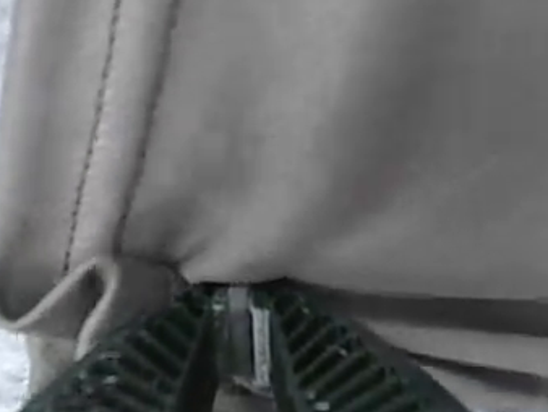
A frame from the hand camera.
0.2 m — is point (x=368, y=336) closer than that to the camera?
yes
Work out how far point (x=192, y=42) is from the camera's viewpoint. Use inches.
about 3.8 in
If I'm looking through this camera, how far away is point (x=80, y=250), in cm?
about 11.3 cm
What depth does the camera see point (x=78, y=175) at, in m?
about 0.106 m
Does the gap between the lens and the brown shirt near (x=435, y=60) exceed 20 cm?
no
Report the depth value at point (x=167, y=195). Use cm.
about 11.0 cm
